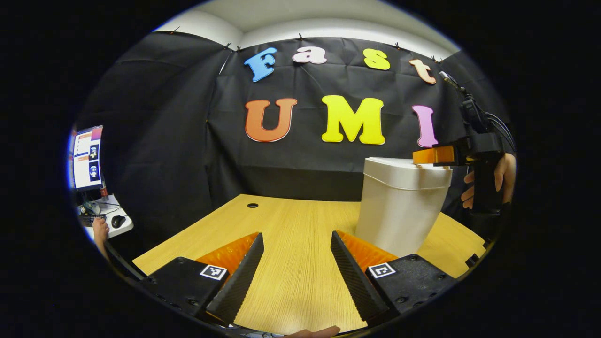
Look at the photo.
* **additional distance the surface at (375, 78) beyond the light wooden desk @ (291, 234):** 21 cm.
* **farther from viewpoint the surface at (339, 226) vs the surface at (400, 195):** The surface at (339, 226).
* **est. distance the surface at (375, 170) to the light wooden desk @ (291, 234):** 32 cm.
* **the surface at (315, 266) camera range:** 28 cm.
